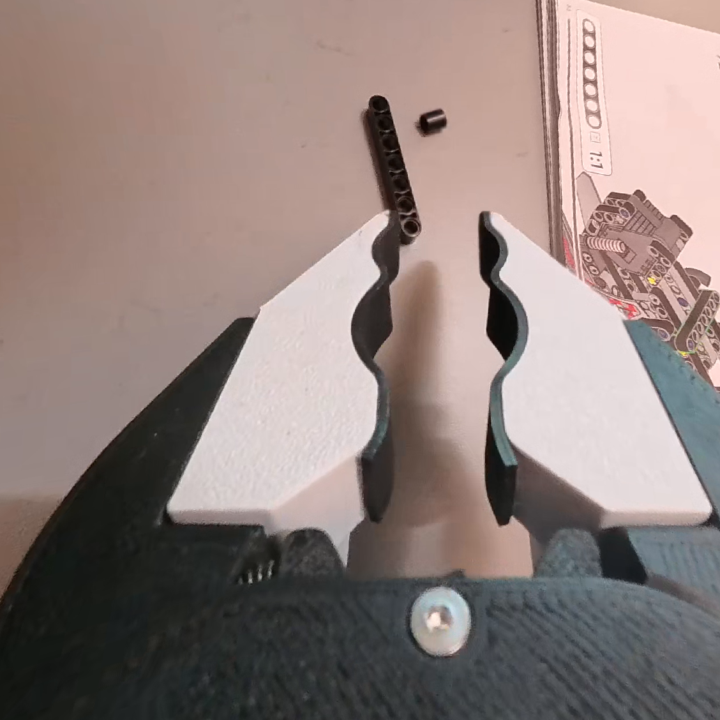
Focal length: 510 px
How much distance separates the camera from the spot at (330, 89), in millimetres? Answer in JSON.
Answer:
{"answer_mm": 179}
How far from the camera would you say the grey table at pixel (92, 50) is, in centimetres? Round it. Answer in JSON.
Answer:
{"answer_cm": 17}
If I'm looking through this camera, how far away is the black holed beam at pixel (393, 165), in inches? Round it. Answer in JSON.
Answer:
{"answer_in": 7}
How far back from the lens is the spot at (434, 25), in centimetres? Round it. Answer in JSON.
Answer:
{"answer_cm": 19}
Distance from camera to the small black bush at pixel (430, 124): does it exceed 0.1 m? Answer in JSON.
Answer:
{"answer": true}
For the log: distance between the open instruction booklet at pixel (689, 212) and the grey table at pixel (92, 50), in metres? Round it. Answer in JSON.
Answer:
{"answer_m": 0.23}
